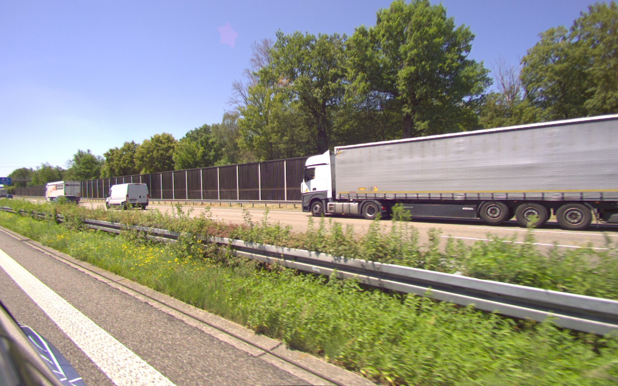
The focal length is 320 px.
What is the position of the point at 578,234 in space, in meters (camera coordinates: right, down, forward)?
(9.22, 1.39, 10.79)

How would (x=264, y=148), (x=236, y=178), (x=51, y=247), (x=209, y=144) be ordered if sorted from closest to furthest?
1. (x=51, y=247)
2. (x=264, y=148)
3. (x=236, y=178)
4. (x=209, y=144)

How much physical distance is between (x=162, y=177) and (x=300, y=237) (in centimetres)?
4646

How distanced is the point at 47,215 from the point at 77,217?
15.6 feet

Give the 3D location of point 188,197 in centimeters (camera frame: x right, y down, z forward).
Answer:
(-1653, 75, 4594)

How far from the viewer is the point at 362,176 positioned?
18.9 metres

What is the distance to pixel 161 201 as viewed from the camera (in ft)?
95.6

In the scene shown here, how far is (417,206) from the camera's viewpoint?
636 inches

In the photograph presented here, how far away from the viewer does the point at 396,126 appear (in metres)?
40.5

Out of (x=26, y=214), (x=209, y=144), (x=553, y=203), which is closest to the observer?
(x=553, y=203)

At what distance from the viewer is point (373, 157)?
16886 mm

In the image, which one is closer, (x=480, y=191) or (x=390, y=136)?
(x=480, y=191)

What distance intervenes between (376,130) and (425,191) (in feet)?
88.1

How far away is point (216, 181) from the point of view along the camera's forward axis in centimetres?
4120

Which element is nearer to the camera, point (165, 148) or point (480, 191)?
point (480, 191)

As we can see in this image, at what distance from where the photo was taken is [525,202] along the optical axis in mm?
13122

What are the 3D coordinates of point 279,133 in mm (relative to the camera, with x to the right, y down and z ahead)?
(-2744, -6354, 35900)

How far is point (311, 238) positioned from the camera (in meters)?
10.0

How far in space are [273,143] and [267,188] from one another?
196 inches

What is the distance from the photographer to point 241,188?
1492 inches

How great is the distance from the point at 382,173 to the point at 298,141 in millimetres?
25876

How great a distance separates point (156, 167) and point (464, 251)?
5587 centimetres

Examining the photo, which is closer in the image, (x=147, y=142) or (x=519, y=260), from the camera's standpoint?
(x=519, y=260)
